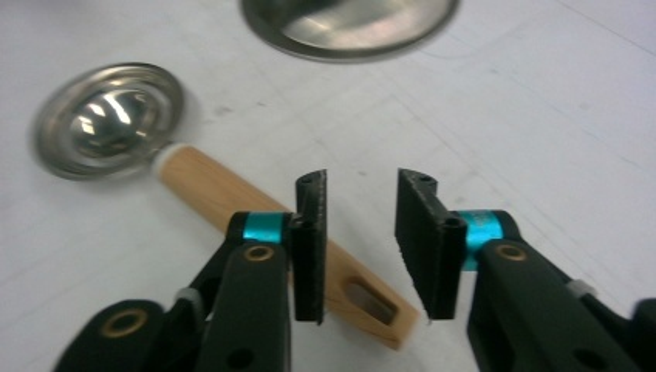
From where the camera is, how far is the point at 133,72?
185 millimetres

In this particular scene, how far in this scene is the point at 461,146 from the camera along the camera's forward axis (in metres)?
0.16

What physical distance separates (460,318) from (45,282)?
16.8cm

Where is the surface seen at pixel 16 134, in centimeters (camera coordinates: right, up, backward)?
(-16.9, 2.8, -18.1)

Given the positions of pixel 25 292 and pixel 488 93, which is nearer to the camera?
pixel 25 292

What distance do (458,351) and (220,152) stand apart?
134 millimetres

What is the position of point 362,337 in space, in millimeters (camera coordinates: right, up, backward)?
(13, -56, -123)

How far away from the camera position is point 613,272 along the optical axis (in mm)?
129

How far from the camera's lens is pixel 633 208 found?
0.14 meters

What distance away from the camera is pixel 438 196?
0.15 m

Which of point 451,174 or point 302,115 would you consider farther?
point 302,115

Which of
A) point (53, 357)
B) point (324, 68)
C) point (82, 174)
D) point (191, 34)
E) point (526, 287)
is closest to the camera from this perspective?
point (526, 287)

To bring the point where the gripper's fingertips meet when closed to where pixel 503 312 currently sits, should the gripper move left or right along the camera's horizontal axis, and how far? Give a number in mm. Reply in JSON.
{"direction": "right", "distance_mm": 20}

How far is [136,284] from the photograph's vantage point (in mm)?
138

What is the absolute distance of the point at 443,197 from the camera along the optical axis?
14.8 cm

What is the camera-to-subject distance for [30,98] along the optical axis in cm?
19.4

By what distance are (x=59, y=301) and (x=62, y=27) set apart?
0.19 meters

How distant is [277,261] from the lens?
6.0cm

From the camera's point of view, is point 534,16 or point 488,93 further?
point 534,16

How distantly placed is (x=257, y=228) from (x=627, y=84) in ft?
0.68

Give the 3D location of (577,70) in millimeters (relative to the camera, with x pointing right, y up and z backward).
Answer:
(135, 62, -180)

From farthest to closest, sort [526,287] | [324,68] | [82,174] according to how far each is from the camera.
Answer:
[324,68] → [82,174] → [526,287]

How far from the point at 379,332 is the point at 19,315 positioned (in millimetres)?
144

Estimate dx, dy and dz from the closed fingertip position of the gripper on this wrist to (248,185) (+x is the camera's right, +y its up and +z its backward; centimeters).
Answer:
(-4.2, 0.7, -2.7)

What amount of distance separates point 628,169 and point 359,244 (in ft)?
0.41

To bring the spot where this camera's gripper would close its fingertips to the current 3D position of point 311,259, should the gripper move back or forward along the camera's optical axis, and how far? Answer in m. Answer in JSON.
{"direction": "back", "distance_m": 0.044}

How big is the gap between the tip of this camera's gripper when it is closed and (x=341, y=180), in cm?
4.4
